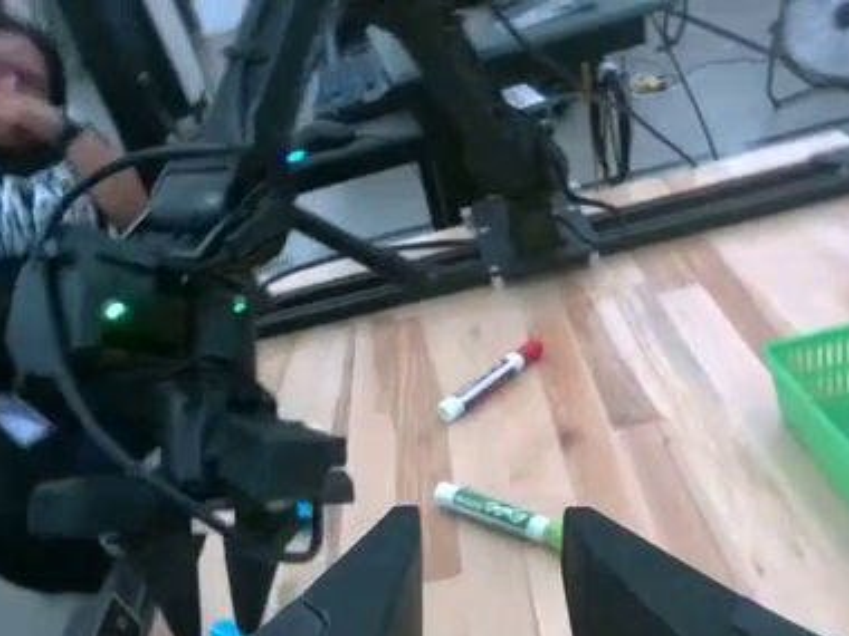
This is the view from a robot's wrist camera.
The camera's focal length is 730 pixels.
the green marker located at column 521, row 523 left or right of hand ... right
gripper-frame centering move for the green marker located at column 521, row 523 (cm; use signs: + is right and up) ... 6, -19
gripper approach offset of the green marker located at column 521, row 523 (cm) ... 34
